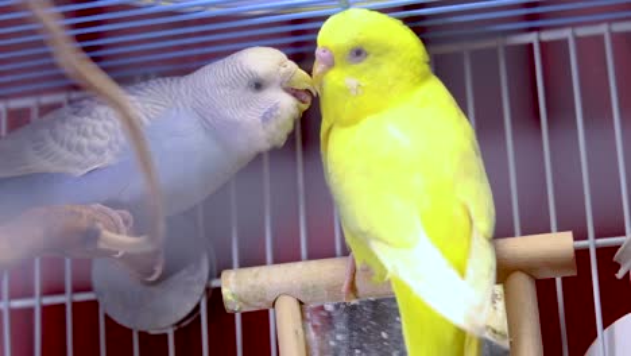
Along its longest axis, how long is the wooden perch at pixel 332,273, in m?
Approx. 0.100 m
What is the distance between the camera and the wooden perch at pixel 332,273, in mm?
Approx. 402 mm
